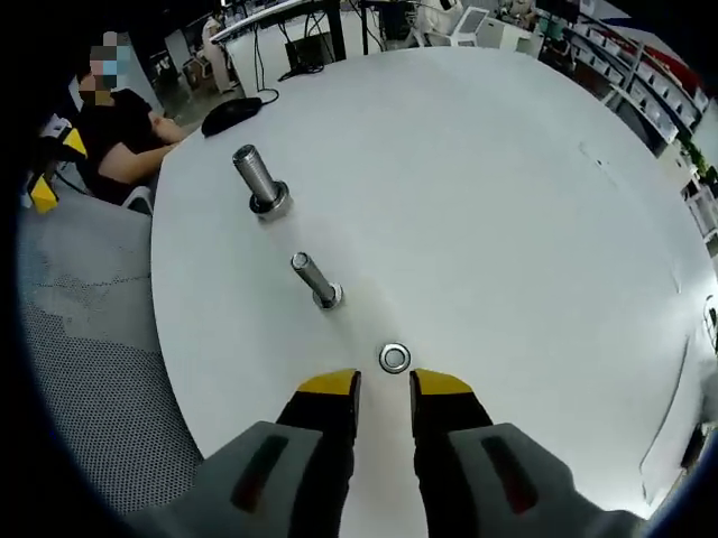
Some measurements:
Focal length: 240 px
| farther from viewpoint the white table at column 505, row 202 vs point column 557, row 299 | The white table at column 505, row 202 |
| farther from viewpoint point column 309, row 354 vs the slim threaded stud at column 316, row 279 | Point column 309, row 354 |
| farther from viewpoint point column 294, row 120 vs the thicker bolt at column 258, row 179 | Point column 294, row 120 |
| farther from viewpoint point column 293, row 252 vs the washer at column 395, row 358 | Point column 293, row 252 |
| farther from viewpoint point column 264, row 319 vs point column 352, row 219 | Point column 352, row 219 |
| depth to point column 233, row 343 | 152mm |
